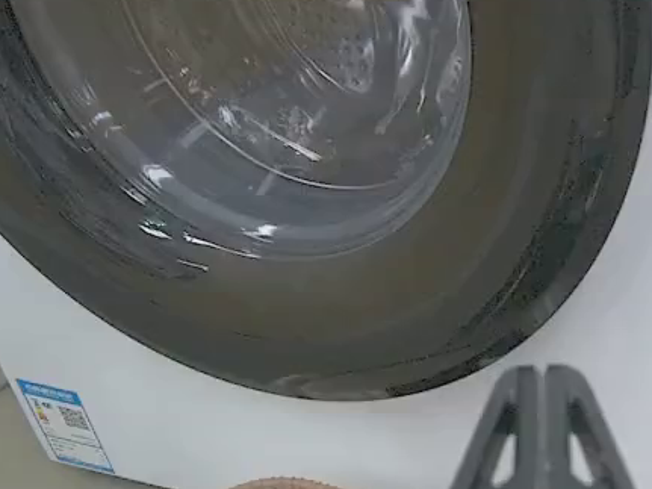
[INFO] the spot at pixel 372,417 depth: 583 millimeters
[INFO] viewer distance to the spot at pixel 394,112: 493 millimeters
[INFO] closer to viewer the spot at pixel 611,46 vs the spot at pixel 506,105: the spot at pixel 611,46
